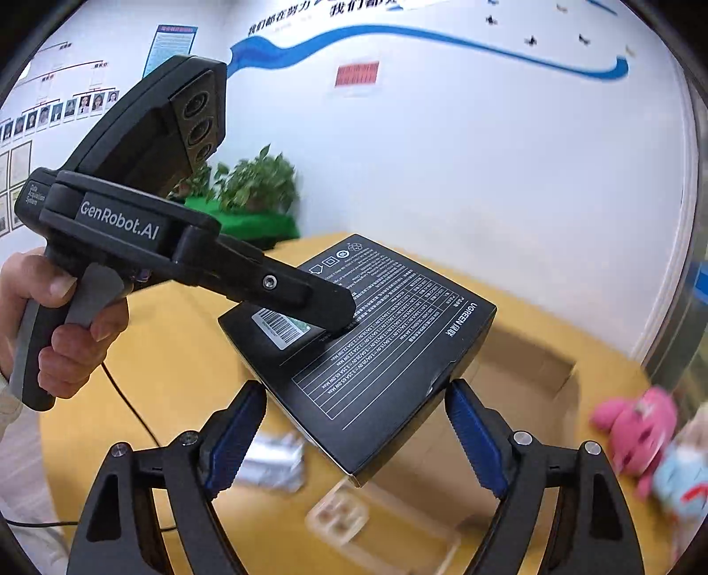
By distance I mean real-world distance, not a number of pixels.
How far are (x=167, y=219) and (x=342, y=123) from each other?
3.855ft

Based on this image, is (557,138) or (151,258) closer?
(151,258)

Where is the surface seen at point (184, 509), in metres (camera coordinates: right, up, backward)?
(-0.042, -0.050, -0.042)

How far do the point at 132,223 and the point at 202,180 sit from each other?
79.02 inches

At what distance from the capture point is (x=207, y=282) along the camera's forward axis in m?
0.08

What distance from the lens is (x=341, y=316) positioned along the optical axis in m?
0.12

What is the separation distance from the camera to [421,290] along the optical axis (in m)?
0.14

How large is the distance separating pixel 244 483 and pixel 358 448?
218mm

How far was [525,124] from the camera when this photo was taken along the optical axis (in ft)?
1.83

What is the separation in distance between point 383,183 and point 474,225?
1.241 ft

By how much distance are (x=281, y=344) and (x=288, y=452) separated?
0.20m

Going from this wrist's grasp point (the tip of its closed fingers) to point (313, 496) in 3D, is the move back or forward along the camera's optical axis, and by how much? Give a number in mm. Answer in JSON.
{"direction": "forward", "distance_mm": 95}

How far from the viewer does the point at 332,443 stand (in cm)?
9.2

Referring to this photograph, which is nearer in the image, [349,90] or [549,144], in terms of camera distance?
[549,144]

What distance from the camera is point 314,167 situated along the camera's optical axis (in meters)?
1.14

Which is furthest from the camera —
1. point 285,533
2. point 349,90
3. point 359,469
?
point 349,90

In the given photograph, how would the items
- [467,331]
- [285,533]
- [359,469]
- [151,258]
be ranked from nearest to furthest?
1. [151,258]
2. [359,469]
3. [467,331]
4. [285,533]

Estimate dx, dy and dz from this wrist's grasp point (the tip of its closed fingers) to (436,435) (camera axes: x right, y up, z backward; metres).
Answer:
(0.093, -0.111, -0.143)

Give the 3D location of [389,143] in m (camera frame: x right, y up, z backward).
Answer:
(0.133, 0.607, -0.876)

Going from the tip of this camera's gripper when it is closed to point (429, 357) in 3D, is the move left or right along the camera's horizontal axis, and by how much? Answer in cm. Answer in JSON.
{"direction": "right", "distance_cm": 3.2}

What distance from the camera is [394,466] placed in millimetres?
236

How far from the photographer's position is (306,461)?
25.9cm

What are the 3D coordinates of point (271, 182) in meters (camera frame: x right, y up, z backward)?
(-0.383, 0.575, -1.131)

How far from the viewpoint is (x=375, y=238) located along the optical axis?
3.476 ft

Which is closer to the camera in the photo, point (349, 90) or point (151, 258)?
point (151, 258)

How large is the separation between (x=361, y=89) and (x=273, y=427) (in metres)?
1.18

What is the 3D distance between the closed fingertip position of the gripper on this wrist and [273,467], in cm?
18.9
